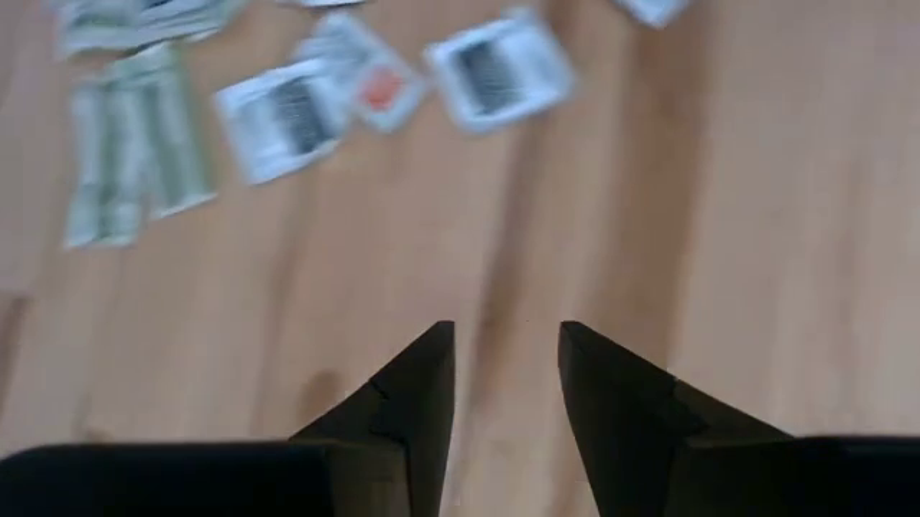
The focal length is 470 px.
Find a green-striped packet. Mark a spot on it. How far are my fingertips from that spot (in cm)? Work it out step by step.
Where the fingertips would meet: pixel (514, 336), depth: about 10.9 cm
Green-striped packet: pixel (148, 73), depth: about 23.1 cm
Forward = object depth - fingertip depth = 23.1 - 10.9 = 12.2 cm
Right of the fingertips: about -17.1 cm
Down from the fingertips: about -11.1 cm
Straight-line distance = sqrt(forward^2 + right^2 + down^2) = sqrt(12.2^2 + (-17.1)^2 + (-11.1)^2) = 23.8 cm
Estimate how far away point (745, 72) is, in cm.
21.4
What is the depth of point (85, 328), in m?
0.225
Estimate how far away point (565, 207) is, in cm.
21.5
